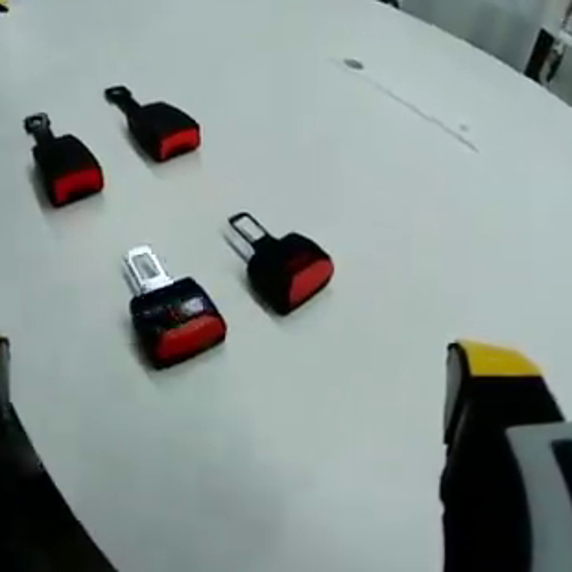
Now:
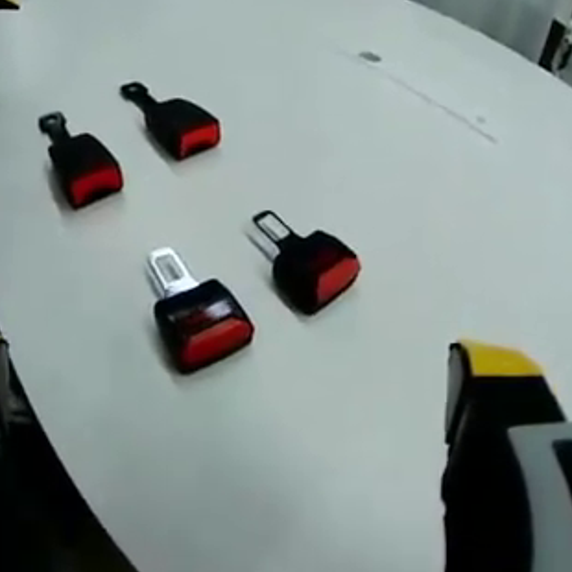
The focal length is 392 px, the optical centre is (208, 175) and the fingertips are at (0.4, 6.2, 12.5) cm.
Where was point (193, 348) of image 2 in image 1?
[168, 344]
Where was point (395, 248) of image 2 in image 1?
[372, 249]
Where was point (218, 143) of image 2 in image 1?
[198, 146]
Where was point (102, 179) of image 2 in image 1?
[83, 180]
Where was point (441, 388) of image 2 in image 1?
[438, 388]
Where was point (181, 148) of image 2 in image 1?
[162, 151]
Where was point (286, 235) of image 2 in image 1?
[262, 236]
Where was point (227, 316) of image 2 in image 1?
[201, 313]
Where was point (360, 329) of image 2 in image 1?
[335, 329]
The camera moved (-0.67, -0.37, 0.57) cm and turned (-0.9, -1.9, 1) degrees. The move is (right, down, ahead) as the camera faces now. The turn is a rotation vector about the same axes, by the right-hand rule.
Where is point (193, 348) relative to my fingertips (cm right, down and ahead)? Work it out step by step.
Match in image 1: (168, 344)
Lens distortion: significant, but it mostly cancels in the depth
With the camera's turn undone = (168, 344) rotated by (0.9, 1.9, -1) degrees = (184, 337)
Parallax in y = 337 - 348 = -11 px
Pixels from centre = 337 - 175 = 162 px
Depth = (focal length * move down - pixels from centre * move ahead) / parallax = (392 * (-0.37) - 162 * 0.57) / (-11) = (-145.04 - 92.34) / (-11) = -237.38 / (-11) = 21.6 cm
Right of the camera ≈ -0.9 cm
Down from the camera ≈ 10.2 cm
From the fingertips = (right, down, depth) - fingertips = (-0.9, 10.2, 21.6) - (0.4, 6.2, 12.5) = (-1.3, 4.0, 9.1) cm
Would closing now pinch that exact spot? no
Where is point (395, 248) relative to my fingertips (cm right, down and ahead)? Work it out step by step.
Match in image 1: (372, 249)
Lens distortion: too large to triangulate
Estimated depth ≈ 29.5 cm
Right of the camera ≈ 15.5 cm
Down from the camera ≈ 6.0 cm
From the fingertips = (right, down, depth) - fingertips = (15.5, 6.0, 29.5) - (0.4, 6.2, 12.5) = (15.1, -0.2, 17.0) cm
Would closing now pinch that exact spot? no
